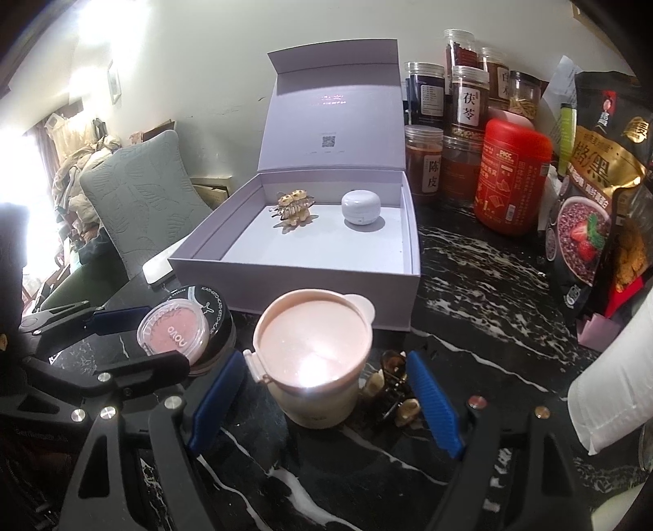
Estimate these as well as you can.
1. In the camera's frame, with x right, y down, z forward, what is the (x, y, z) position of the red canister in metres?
(0.233, -0.127, 0.226)
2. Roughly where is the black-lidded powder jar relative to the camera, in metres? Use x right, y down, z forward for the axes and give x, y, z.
(-0.073, 0.024, 0.158)
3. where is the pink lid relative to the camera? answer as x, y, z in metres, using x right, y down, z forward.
(-0.004, 0.032, 0.113)
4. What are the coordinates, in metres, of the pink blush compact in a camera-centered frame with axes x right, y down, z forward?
(-0.095, 0.030, 0.139)
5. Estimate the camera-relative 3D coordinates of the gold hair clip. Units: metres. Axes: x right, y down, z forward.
(-0.039, -0.100, 0.317)
